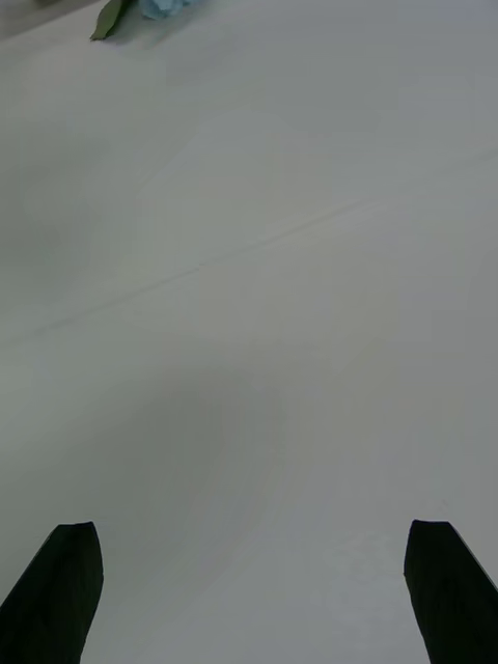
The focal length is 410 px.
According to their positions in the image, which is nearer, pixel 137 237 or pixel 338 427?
pixel 338 427

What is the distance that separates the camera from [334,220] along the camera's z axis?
1.287 feet

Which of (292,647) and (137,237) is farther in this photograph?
(137,237)

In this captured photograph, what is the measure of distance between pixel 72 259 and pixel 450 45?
46.1 cm

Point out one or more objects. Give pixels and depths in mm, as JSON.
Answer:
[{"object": "blue flower", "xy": [166, 6], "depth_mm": 493}]

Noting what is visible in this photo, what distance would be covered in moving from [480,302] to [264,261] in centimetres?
19.4

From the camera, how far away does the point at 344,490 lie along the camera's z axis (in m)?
0.325

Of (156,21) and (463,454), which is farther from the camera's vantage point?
(156,21)

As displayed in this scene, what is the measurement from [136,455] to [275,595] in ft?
0.521

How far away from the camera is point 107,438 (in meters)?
0.368

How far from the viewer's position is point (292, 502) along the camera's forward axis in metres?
0.328

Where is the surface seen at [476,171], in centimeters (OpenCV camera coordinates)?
(22.1, -15.3, 38.2)

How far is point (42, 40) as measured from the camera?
534 millimetres

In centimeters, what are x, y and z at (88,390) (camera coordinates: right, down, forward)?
(-14.6, 5.4, 38.4)

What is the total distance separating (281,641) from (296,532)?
0.077m

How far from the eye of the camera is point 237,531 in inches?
12.95

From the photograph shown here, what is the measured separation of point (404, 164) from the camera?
1.302 ft

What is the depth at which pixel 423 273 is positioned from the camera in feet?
1.193
